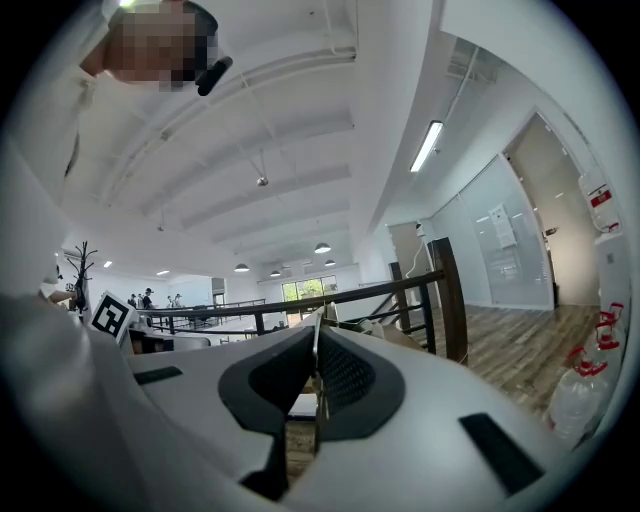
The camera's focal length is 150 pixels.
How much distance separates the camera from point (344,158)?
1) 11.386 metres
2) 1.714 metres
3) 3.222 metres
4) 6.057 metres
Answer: 3)
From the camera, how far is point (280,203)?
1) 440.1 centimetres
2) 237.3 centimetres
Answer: 1)
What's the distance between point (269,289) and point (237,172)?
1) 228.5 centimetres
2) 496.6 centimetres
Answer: 2)
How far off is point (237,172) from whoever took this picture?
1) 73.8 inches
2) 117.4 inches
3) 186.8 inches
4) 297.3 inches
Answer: 2)
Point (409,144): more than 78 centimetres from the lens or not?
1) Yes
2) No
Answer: 1)
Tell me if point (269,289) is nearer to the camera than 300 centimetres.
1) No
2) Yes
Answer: 1)
